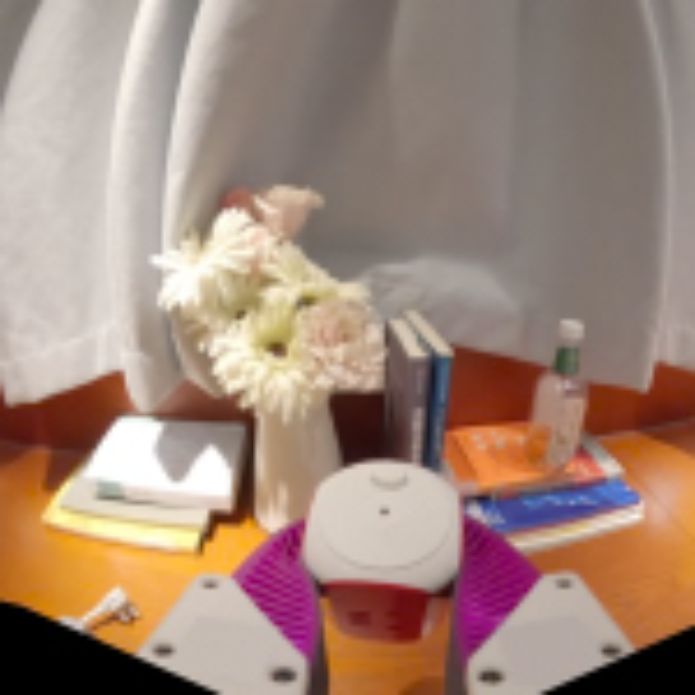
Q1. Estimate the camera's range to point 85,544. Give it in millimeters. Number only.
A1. 408

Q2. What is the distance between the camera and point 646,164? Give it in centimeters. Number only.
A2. 36.1

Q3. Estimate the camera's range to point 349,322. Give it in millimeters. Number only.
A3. 349

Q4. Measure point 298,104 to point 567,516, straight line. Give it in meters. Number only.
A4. 0.622

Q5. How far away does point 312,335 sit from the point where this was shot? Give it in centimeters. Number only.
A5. 33.4

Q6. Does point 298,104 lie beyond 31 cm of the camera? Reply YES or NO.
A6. YES.

